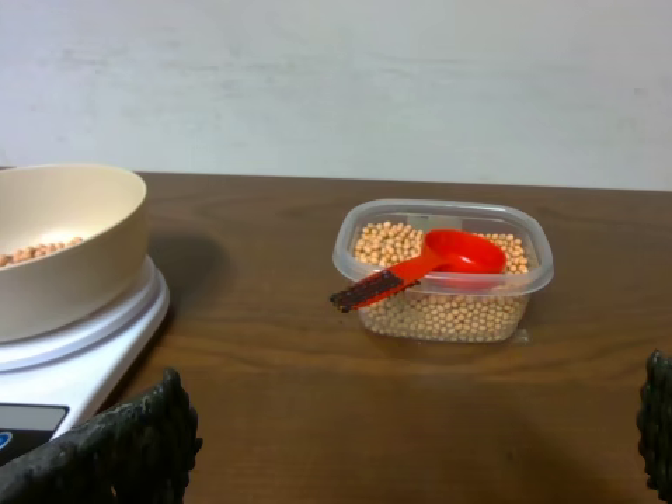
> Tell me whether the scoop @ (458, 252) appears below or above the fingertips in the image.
above
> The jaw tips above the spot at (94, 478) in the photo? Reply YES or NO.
YES
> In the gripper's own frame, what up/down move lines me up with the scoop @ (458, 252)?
7.6 cm down
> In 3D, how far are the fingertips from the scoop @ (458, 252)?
26.1 cm
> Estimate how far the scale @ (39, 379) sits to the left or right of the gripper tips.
22.7 cm to the left
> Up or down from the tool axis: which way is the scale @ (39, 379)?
down
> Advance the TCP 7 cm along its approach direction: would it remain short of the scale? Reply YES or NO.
YES
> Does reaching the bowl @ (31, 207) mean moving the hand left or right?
left
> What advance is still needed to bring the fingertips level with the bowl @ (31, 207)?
26.9 cm
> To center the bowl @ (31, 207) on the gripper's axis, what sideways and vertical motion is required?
30.2 cm to the left; 4.8 cm down
